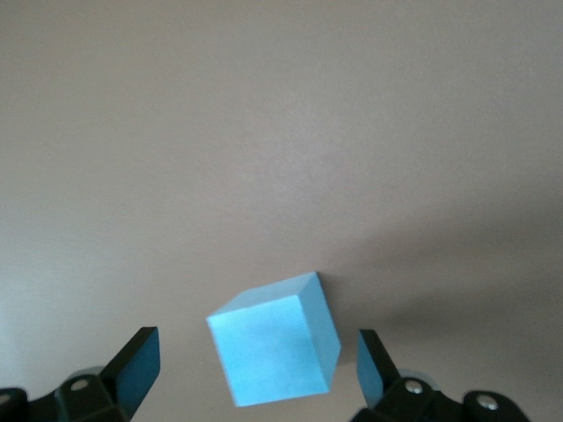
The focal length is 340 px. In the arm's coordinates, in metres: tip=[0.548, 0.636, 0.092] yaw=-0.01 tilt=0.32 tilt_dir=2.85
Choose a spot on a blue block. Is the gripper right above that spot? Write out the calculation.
Blue block: at (276, 340)
Spot straight below the gripper: (281, 315)
Error right in the picture ≈ -0.003 m
Error up in the picture ≈ -0.015 m
Picture right, in the arm's axes = (cos(yaw), sin(yaw)) = (cos(-0.01), sin(-0.01)) = (1.000, -0.010)
Picture up, in the arm's axes = (-sin(yaw), cos(yaw)) = (0.010, 1.000)
Move = error right * picture right + error up * picture up = -0.003 * (1.000, -0.010) + (-0.015) * (0.010, 1.000) = (-0.003, -0.015) m
New position = tip + move = (0.548, 0.636) + (-0.003, -0.015) = (0.545, 0.621) m
Length of the move = sqrt((-0.003)^2 + (-0.015)^2) = 0.015 m
Lined up (within 0.02 m)? 0.015 < 0.02, so yes
